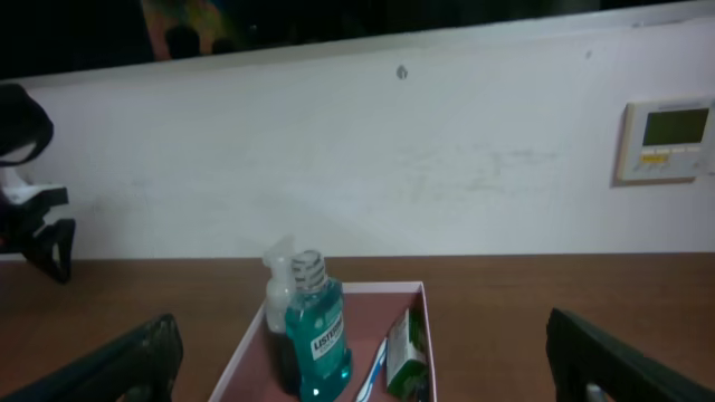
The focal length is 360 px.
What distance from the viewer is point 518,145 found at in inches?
23.59

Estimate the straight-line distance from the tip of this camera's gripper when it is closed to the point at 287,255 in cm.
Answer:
29.8

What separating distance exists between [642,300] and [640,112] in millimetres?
279

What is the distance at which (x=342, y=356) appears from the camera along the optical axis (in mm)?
402

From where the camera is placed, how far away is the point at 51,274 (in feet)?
1.395

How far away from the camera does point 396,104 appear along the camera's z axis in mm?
606

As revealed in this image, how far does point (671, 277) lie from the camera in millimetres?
560

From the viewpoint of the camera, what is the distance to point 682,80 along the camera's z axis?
53.2cm

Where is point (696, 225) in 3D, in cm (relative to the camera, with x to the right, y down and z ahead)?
(57.3, 4.2, 60.1)

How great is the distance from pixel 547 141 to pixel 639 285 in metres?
0.259

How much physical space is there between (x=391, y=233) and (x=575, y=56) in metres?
0.414

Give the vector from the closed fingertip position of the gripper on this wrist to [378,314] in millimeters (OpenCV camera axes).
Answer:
(31, 114, 375)

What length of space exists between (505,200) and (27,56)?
0.928 meters

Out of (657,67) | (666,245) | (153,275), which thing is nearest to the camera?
(657,67)

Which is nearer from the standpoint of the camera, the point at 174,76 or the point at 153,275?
the point at 174,76

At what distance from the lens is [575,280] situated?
57.5 centimetres

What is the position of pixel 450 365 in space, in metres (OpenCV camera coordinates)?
(0.117, 0.201, 0.436)

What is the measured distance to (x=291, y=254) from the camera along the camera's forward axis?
0.395 meters

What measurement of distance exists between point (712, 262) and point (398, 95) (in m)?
0.583

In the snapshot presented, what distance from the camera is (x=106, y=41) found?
0.650 metres

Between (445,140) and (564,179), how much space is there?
0.211 meters

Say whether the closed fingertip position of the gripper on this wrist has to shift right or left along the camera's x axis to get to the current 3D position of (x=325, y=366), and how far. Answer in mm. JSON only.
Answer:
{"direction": "left", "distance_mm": 30}

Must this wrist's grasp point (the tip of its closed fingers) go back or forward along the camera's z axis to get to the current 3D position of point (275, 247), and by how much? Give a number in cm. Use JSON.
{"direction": "forward", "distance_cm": 30.5}

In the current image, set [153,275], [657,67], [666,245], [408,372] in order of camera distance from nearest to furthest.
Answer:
[408,372] < [657,67] < [666,245] < [153,275]

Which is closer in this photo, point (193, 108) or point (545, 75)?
point (545, 75)

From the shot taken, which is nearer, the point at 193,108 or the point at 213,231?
the point at 193,108

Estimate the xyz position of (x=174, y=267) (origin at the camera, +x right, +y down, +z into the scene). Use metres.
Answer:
(-0.366, 0.138, 0.736)
